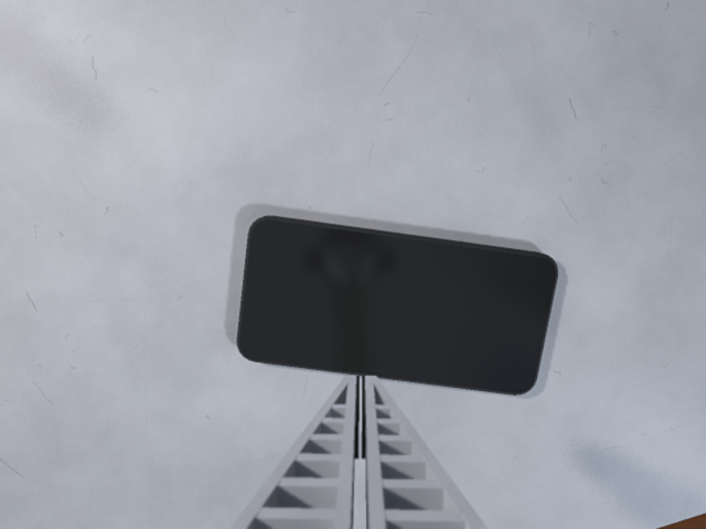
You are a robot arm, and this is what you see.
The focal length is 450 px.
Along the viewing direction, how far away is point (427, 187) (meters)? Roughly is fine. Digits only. 0.23
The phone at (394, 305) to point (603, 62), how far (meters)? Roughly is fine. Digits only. 0.16
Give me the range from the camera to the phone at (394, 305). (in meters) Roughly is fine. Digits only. 0.23
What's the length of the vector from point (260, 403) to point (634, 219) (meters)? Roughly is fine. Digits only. 0.22
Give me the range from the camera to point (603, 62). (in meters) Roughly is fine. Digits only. 0.22
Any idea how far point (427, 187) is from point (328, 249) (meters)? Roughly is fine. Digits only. 0.06
